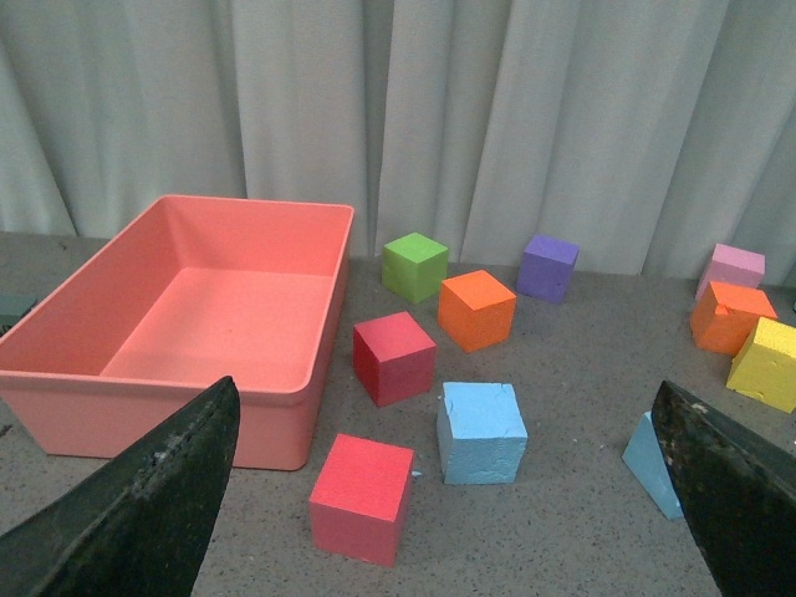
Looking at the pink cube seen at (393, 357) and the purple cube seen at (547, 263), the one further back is the purple cube.
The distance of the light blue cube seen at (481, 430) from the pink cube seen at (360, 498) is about 0.11m.
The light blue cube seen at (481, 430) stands 0.06m high.
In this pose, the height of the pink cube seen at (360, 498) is 0.06m.
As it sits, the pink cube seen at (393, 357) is 0.06m tall.
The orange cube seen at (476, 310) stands 0.06m high.
